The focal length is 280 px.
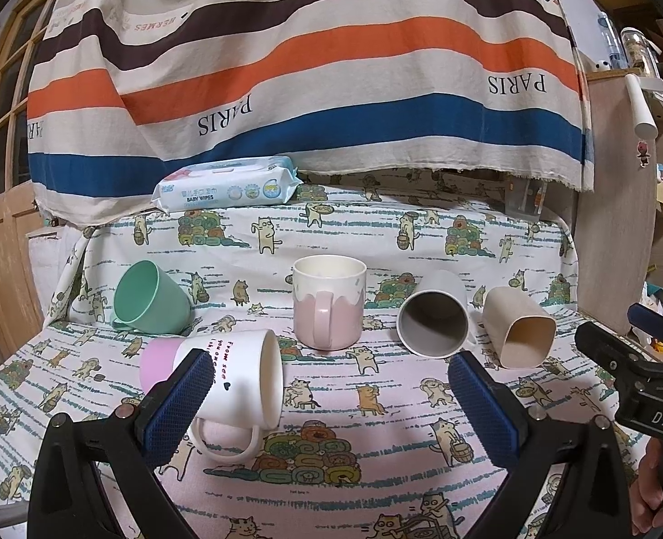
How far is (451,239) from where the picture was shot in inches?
15.73

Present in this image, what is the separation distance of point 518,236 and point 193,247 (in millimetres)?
535

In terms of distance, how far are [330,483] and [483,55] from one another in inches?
23.71

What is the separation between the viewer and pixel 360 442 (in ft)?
0.613

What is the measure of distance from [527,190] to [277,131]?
44.0 cm

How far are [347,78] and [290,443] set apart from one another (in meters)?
0.457

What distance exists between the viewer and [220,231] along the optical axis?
36.4 centimetres

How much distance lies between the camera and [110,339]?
285mm

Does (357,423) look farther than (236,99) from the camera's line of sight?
No

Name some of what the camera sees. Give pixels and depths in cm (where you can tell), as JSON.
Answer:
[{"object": "beige square cup", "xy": [518, 328]}, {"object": "white-and-pink mug", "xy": [235, 384], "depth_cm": 16.5}, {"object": "pink-and-cream mug", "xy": [327, 303], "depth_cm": 26.9}, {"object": "grey mug", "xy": [434, 319], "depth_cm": 36.3}, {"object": "green cup", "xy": [150, 298]}, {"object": "striped hanging cloth", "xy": [308, 72], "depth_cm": 35.2}]

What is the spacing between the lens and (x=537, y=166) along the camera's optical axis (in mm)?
332

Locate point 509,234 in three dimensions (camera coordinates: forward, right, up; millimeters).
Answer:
(411, 308, 61)

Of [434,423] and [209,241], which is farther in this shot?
[209,241]

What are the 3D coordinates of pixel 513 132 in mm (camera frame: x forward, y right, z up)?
(365, 315, 236)

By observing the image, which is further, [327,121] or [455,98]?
[327,121]

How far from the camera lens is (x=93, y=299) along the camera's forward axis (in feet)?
1.090

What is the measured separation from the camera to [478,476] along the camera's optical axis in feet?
0.463

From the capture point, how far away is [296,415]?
0.214 metres
